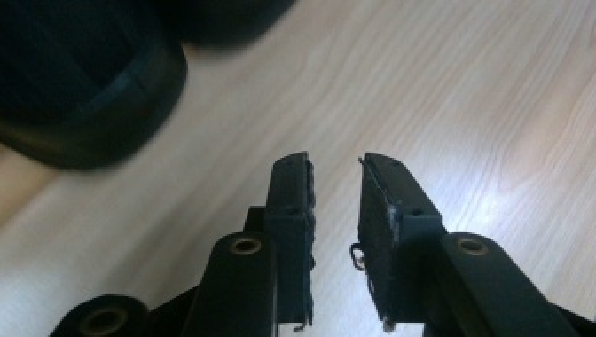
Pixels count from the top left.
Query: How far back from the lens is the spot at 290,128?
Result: 205 mm.
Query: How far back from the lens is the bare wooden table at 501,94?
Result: 227 mm.
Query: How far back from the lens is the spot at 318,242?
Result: 190 mm.
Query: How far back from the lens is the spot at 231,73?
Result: 210 mm.
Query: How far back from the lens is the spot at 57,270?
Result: 173 mm.
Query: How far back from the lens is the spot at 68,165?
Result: 165 mm.
